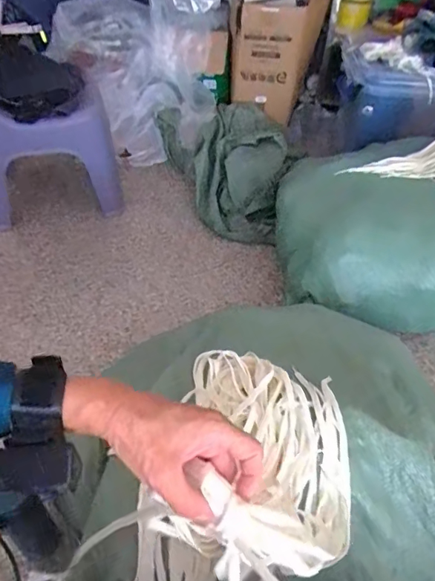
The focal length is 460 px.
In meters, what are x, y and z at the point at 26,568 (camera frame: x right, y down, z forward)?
(-0.315, 0.458, 0.764)

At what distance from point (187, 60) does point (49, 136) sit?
0.66 m

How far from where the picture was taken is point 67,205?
1.42 meters

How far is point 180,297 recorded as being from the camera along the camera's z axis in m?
1.21

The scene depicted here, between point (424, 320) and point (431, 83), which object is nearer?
point (424, 320)

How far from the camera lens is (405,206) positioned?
105.7 centimetres

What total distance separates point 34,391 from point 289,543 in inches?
9.07

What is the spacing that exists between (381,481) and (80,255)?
102.2 cm

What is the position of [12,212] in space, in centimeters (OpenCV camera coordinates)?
(-62.0, -23.4, 140.1)

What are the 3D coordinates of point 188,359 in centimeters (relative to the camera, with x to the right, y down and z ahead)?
(-4.0, 9.3, 62.8)

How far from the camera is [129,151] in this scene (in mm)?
1665

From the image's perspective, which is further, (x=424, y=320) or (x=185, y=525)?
(x=424, y=320)

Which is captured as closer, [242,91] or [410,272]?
[410,272]

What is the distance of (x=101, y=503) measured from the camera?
0.55 meters

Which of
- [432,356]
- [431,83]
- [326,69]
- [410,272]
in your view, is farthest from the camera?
[326,69]

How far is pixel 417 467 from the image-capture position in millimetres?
548

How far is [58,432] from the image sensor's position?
33.9cm

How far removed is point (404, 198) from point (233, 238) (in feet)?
1.63

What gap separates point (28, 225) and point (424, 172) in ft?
3.59

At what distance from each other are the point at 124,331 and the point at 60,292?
0.23m

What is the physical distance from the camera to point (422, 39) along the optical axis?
1.32m

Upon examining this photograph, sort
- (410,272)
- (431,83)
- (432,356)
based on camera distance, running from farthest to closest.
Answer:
(431,83) → (432,356) → (410,272)

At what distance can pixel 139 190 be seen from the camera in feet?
5.05
